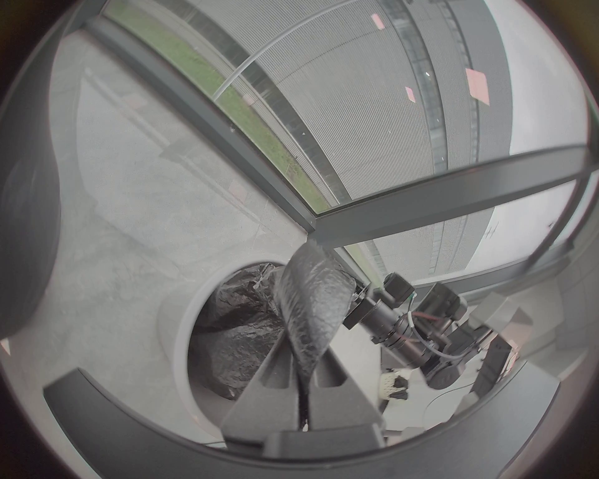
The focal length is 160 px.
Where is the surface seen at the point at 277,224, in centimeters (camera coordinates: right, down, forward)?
(-8.2, -5.9, 59.1)

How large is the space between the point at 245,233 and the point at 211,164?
0.22 meters

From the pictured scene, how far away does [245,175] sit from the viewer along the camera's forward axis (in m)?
0.50

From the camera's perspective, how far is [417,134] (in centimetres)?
38.0

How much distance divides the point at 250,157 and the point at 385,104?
442 millimetres

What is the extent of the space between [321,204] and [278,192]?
0.23 meters

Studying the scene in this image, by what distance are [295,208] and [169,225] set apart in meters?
0.45

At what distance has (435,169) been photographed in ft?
1.52

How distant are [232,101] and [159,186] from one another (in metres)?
0.34

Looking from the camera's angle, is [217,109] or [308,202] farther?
[308,202]

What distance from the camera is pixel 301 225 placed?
0.72m

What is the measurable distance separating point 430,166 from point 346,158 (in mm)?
325

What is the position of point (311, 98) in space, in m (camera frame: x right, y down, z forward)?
(0.032, -0.403, 0.362)

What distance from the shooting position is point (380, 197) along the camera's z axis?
59.8 centimetres

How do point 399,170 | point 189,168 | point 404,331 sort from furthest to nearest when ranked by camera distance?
point 399,170, point 189,168, point 404,331

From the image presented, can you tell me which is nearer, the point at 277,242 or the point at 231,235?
the point at 231,235

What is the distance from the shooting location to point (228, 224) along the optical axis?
41.0cm

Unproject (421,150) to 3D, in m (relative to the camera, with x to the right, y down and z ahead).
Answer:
(0.416, -0.308, 0.422)

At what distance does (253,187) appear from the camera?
51.9 cm

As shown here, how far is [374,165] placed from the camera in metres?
0.52

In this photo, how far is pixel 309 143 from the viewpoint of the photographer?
1.604ft

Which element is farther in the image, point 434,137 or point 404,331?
point 434,137

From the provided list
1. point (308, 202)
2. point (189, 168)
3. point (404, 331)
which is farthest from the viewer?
point (308, 202)
